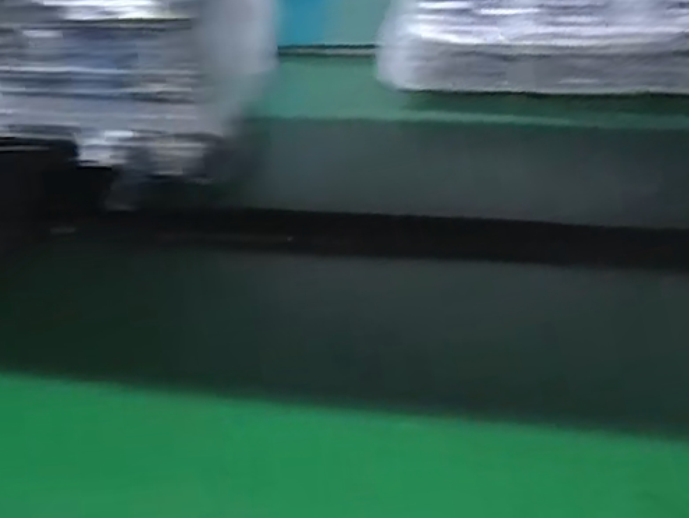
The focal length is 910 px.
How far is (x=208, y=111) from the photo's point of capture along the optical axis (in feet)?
2.39

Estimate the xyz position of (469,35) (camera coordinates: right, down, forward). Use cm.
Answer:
(10.7, -19.9, 84.1)

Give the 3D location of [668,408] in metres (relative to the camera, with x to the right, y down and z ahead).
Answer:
(0.254, 0.119, 0.777)

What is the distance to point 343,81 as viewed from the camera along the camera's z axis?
36.39 inches

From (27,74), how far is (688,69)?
56.1cm

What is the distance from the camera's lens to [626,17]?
84.5 centimetres

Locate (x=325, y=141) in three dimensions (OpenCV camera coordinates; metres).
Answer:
(-0.020, -0.107, 0.836)

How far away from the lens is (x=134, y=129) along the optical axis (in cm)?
71.0

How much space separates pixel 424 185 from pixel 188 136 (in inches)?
10.52

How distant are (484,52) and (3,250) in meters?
0.46

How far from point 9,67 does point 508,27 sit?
1.428 ft

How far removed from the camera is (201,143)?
719mm

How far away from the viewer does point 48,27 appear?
0.66 m

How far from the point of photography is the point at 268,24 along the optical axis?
2.881 ft

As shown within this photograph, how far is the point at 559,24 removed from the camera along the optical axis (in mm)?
845

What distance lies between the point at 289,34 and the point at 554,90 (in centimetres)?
53.7

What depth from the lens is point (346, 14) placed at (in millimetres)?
1297
